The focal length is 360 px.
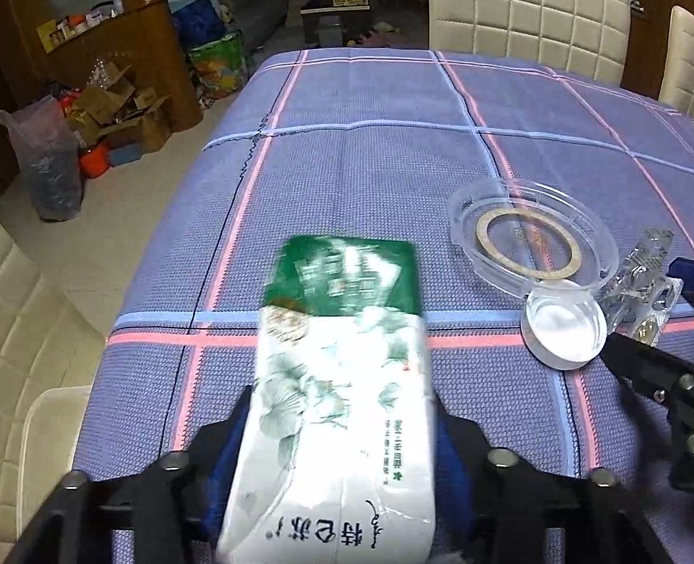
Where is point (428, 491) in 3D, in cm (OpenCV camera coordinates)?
(2.0, 5.0, 7.4)

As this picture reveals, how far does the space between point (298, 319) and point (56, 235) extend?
2078mm

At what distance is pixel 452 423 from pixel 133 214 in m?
1.75

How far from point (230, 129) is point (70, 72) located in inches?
90.55

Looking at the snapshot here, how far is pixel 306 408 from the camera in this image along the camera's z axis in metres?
0.09

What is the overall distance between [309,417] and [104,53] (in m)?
2.35

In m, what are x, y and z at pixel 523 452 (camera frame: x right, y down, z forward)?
(0.066, 0.062, 0.109)

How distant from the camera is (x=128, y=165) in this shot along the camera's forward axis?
174.3 centimetres

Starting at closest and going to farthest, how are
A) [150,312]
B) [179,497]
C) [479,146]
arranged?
[179,497] < [150,312] < [479,146]

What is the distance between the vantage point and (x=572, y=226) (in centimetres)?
17.6

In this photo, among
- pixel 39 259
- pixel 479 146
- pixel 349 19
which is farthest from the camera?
pixel 349 19

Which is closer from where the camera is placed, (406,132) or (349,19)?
(406,132)

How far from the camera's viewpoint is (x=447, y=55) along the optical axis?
1.168 feet

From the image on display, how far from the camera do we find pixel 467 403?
0.12 meters

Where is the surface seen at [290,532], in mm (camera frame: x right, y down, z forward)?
(-12, 56, 66)

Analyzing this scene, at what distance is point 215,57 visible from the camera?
6.325ft

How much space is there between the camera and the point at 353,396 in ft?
0.30

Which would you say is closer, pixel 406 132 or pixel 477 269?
pixel 477 269

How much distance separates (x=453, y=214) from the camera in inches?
7.21

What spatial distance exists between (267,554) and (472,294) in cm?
13.0

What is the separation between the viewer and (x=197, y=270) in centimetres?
17.1

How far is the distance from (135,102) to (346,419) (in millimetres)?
2192

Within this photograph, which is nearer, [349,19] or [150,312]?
[150,312]
